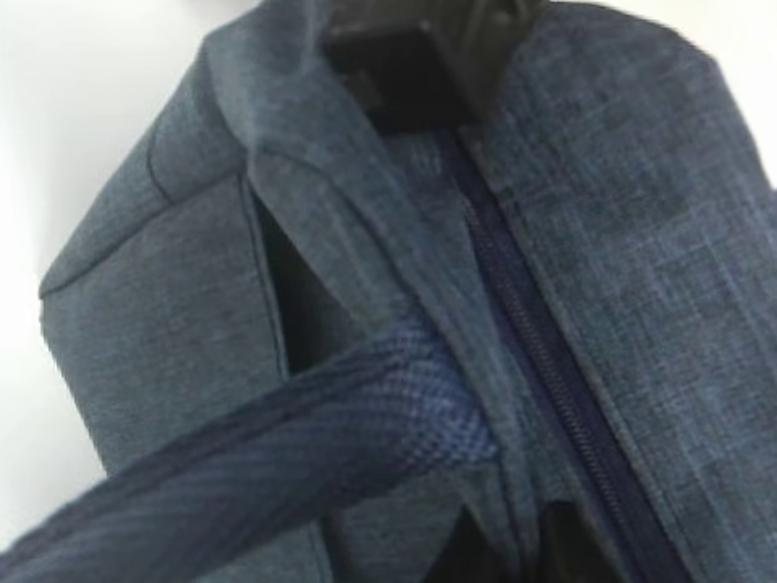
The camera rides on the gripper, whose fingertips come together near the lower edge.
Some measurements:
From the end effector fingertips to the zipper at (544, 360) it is 3.1 cm.
